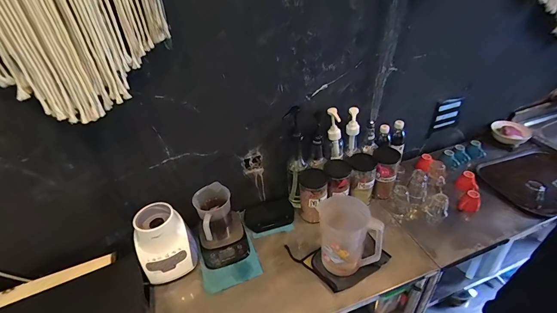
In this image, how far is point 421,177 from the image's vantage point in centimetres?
108.2

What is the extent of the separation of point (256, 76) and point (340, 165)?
16.81 inches

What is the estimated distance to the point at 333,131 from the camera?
1.006m

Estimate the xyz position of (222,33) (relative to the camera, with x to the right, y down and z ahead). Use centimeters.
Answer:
(-14.0, -30.8, 74.3)

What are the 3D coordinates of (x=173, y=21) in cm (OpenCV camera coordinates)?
(-24.6, -31.7, 69.7)

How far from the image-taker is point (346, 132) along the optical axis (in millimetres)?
1034

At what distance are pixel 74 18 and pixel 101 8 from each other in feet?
0.182

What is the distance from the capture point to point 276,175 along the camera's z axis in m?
1.075

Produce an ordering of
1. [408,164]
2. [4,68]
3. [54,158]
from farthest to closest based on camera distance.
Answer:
[408,164] > [54,158] > [4,68]

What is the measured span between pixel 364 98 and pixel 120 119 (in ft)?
2.439

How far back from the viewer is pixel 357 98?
100.1cm

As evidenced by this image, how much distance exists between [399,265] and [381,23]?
2.409 feet

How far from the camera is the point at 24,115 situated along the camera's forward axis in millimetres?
692

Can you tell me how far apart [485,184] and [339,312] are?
77.3cm

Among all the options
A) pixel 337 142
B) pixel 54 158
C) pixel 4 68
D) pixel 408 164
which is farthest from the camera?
pixel 408 164

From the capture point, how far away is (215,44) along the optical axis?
0.753 m

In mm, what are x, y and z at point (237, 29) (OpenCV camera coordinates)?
(-104, -322, 752)

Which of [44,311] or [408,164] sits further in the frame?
[408,164]

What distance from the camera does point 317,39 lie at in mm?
831

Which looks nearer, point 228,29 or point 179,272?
point 228,29

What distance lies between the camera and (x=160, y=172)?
2.963 feet

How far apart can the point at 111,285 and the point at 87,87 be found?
782 millimetres
